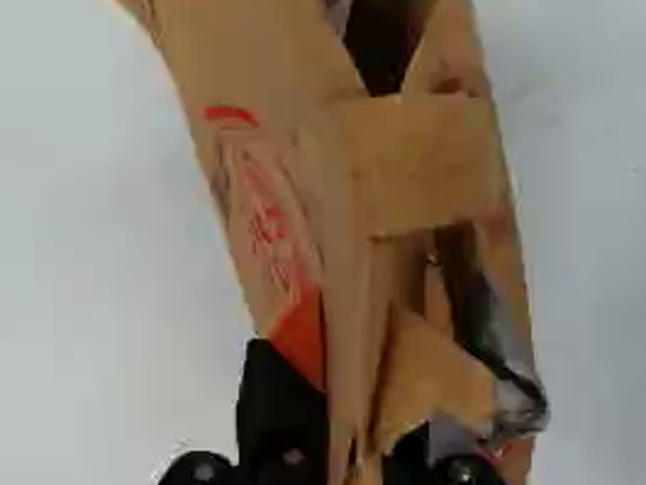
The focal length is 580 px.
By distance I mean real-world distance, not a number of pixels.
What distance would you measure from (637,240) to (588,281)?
47mm

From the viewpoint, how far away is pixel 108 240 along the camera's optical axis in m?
0.43

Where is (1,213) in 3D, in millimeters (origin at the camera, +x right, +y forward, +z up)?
(-232, 422, 21)

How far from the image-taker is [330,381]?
0.14 meters

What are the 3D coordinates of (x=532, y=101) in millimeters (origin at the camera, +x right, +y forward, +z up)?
(147, 402, 99)

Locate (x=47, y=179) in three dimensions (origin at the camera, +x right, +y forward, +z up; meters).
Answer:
(-0.195, 0.414, 0.045)

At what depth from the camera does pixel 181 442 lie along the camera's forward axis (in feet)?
1.62

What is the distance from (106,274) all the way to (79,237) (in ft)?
0.11

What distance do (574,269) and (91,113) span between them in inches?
14.64

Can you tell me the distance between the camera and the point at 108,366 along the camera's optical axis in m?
0.47

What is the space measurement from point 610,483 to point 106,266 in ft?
1.54

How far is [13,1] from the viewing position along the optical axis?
0.37 metres

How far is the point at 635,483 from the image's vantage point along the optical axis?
0.52 m

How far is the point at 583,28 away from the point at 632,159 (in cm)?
10.3

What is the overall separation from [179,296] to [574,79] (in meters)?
0.33

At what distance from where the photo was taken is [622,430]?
1.644ft

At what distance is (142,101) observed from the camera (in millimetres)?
395

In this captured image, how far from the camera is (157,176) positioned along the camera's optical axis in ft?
1.36
